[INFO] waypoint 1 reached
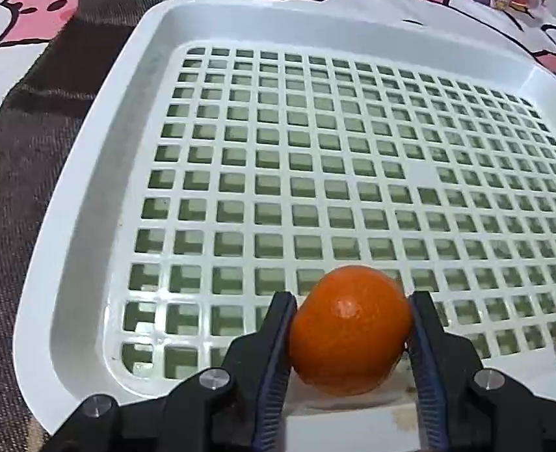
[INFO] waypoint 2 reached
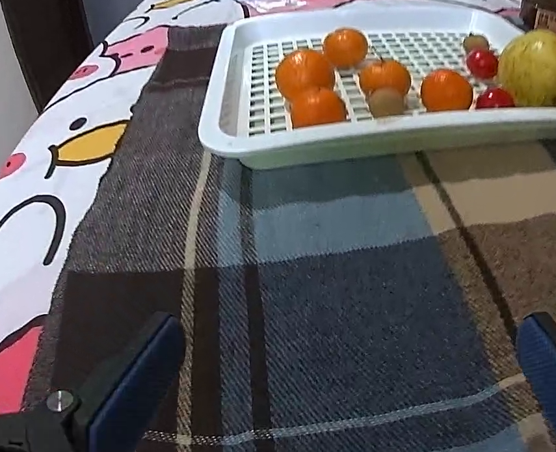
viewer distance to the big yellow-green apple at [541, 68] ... 22 centimeters
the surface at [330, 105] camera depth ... 25 centimeters
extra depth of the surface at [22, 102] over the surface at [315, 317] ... 141 centimeters
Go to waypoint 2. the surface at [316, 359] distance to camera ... 17 centimeters
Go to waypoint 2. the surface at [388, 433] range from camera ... 14 centimeters
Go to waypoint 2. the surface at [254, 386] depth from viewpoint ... 16 centimeters
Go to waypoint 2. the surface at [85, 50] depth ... 217 centimeters
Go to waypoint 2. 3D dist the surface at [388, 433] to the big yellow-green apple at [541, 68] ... 25 centimeters
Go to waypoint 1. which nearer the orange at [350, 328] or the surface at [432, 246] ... the orange at [350, 328]
